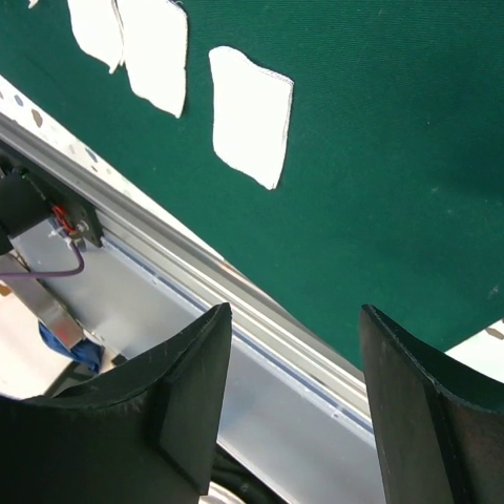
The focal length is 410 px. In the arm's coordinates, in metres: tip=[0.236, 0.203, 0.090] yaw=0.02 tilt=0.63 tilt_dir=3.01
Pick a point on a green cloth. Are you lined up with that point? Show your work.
Green cloth: at (452, 183)
Where the gripper would land if it went straight down: (393, 199)
Gap right in the image ≈ 0.023 m
Gap up in the image ≈ 0.020 m
Image right, in the arm's axes = (cos(yaw), sin(yaw)) = (cos(0.02), sin(0.02)) = (1.000, 0.020)
Image up, in the arm's axes = (-sin(yaw), cos(yaw)) = (-0.020, 1.000)
Move = gap right × image right + gap up × image up = 0.023 × (1.000, 0.020) + 0.020 × (-0.020, 1.000) = (0.023, 0.020) m
New position = tip + move = (0.236, 0.203) + (0.023, 0.020) = (0.259, 0.223) m
Length of the move = √(0.023² + 0.020²) = 0.030 m
Lined up (within 0.02 m)? 0.030 ≥ 0.02, so no
